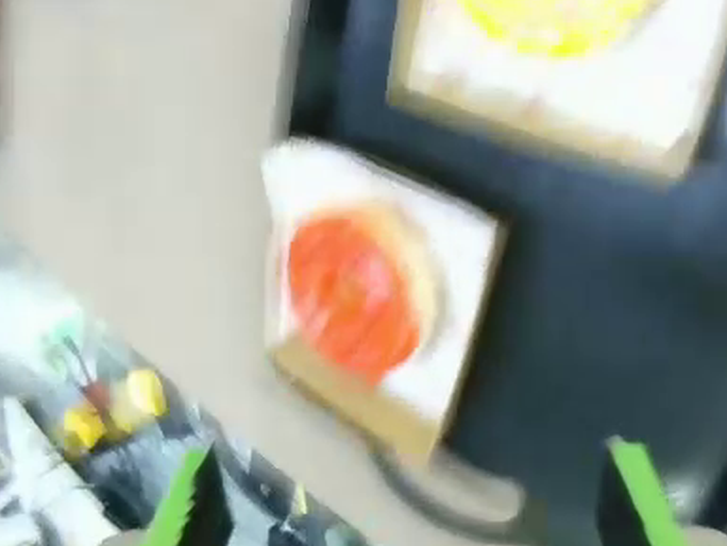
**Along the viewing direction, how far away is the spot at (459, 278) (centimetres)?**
31.6

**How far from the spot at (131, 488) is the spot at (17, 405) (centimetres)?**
36.4

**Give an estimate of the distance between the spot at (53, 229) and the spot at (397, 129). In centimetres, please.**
47.0

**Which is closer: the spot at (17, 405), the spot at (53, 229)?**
spot at (53, 229)

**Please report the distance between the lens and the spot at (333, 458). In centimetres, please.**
46.6

